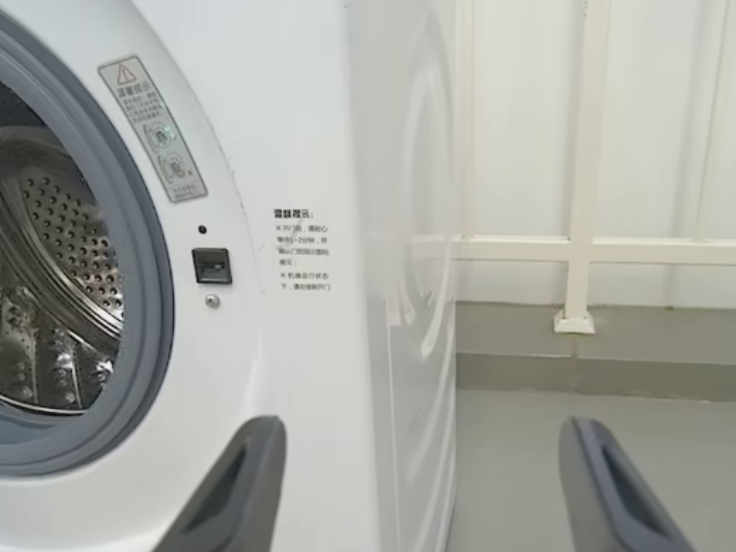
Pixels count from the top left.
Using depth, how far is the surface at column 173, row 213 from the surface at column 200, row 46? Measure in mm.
Looks like 98mm.

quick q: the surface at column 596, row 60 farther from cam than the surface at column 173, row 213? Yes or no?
yes

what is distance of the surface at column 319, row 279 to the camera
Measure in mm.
Around 377mm.

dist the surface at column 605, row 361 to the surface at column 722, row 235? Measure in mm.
Roughly 300mm.

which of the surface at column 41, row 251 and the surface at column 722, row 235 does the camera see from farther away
The surface at column 722, row 235.

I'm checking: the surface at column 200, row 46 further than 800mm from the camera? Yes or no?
no

